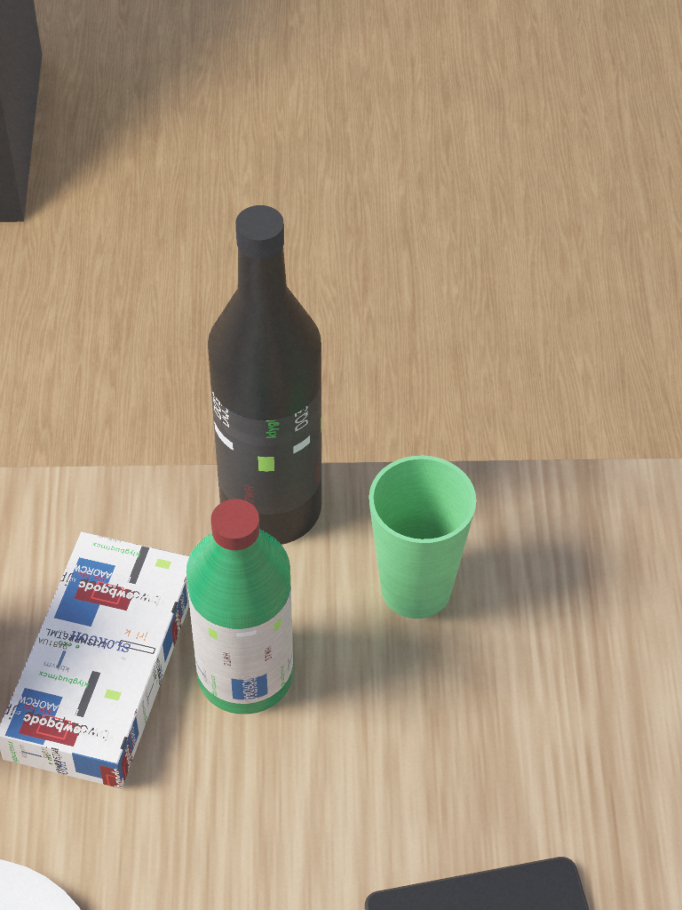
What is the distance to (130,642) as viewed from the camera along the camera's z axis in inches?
50.67

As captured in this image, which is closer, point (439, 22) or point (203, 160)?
point (203, 160)

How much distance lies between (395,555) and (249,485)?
4.81 inches

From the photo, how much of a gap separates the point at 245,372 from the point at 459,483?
0.17m

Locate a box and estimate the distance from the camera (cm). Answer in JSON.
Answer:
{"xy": [98, 661], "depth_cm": 127.8}

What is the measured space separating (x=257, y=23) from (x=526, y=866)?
1.76 m

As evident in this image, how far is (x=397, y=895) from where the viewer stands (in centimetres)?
120.8

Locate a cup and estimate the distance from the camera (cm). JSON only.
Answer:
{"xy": [421, 514], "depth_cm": 133.0}

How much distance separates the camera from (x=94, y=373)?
2.33 metres

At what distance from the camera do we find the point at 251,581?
118.3 centimetres

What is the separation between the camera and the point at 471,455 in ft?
7.40

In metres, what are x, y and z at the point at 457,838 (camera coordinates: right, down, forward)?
(0.077, 0.254, 1.241)

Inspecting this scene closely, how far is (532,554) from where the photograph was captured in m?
1.38

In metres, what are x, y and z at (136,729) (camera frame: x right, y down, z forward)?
(-0.138, 0.185, 1.264)

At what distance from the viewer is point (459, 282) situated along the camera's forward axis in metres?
2.42

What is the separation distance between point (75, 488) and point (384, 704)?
29.5 centimetres

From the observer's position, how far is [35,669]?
127.4 centimetres

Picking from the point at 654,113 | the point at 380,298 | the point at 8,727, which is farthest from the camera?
the point at 654,113

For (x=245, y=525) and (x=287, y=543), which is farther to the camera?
(x=287, y=543)
